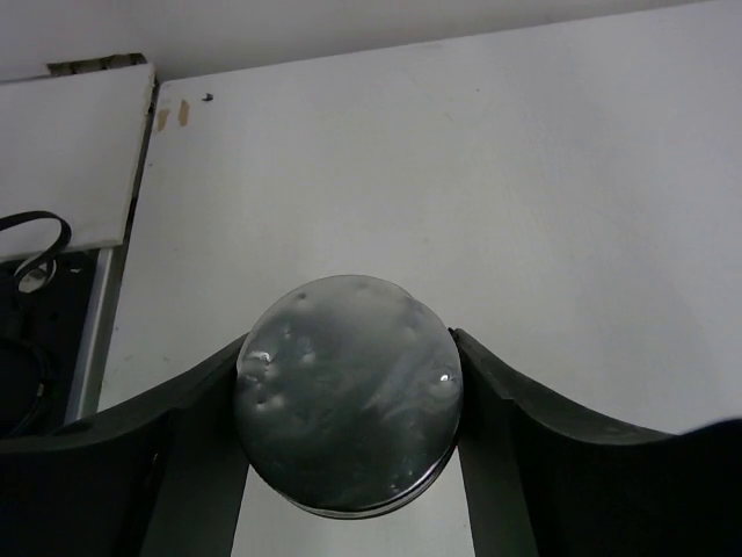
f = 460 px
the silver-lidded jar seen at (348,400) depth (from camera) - 10.3 centimeters
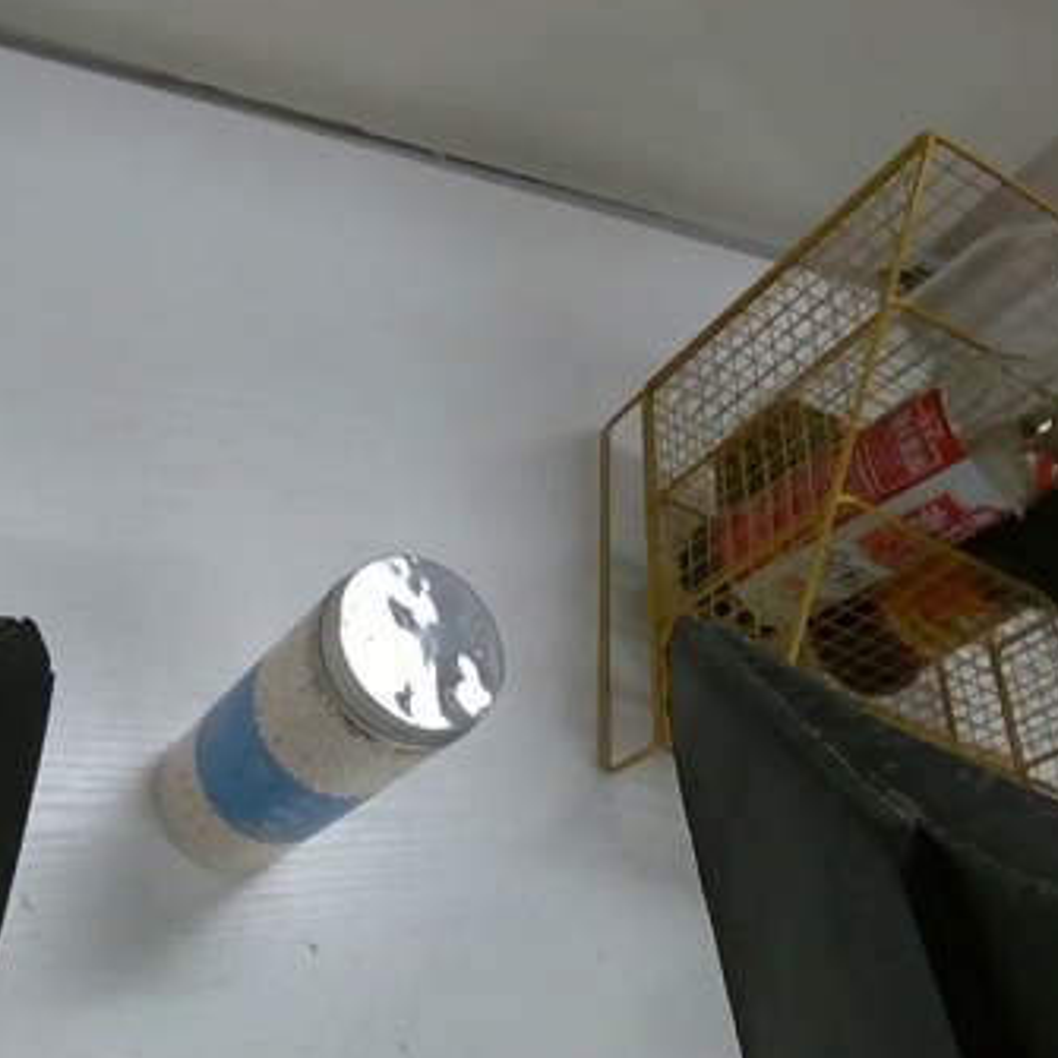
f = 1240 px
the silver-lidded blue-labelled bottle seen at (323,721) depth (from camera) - 36.0 centimeters
